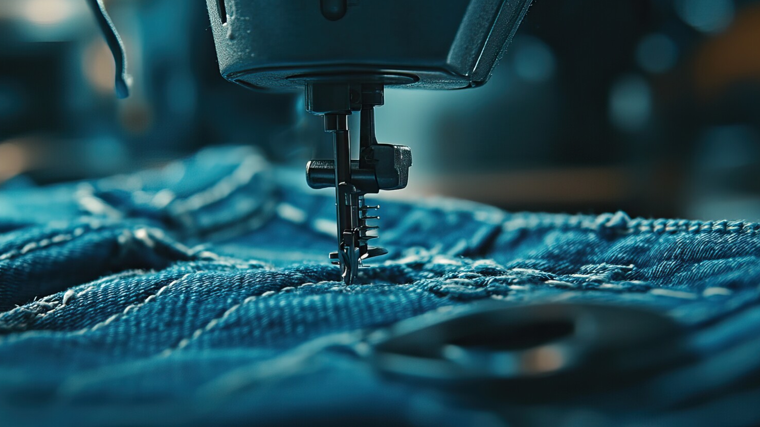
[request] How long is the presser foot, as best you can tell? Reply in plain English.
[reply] The longest measurement of the presser foot is around 4.5 cm.
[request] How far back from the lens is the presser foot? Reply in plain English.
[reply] In camera coordinates, the presser foot has a depth of 21.5 cm.
